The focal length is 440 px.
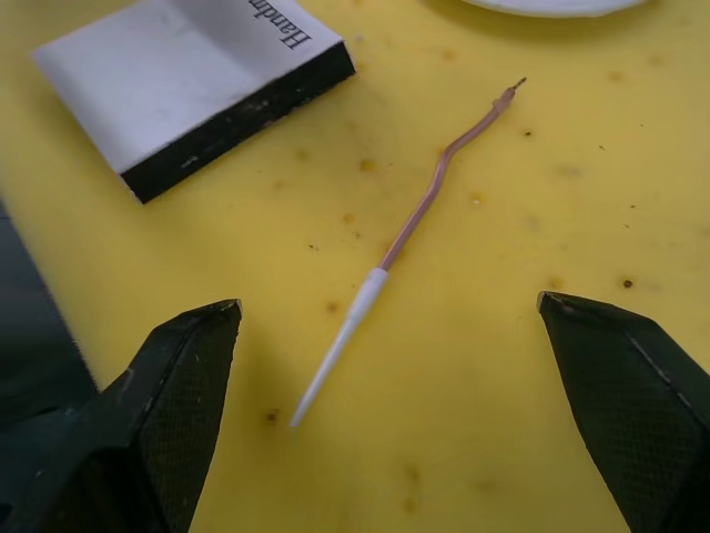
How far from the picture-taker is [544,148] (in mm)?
136

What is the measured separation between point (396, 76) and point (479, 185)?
0.06 metres

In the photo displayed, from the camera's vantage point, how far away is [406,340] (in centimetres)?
11.1

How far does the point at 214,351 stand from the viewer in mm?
85

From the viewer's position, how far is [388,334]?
0.368 feet

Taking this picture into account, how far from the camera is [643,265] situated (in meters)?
0.12

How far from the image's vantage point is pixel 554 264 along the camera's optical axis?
0.12 m

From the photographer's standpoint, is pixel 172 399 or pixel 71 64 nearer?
pixel 172 399

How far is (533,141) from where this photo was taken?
0.452 feet

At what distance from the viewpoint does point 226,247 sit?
12.7 cm

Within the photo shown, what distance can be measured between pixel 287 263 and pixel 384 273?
0.03 metres

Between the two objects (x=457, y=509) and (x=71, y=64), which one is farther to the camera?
(x=71, y=64)

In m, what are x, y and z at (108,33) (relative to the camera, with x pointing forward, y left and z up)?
(0.149, 0.086, 0.083)

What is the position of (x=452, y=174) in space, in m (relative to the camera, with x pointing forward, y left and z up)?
(0.134, -0.030, 0.029)

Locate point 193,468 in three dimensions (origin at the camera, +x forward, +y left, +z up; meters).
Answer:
(0.074, 0.028, -0.034)

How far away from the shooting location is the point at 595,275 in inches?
4.62

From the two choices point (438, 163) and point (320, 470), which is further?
point (438, 163)

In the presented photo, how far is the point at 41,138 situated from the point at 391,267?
126mm

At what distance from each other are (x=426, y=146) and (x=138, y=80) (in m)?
0.10

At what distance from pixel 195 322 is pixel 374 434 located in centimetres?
5.0

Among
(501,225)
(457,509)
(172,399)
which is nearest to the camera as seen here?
(172,399)

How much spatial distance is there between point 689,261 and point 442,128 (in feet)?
0.27

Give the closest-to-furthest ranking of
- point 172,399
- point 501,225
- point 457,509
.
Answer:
1. point 172,399
2. point 457,509
3. point 501,225
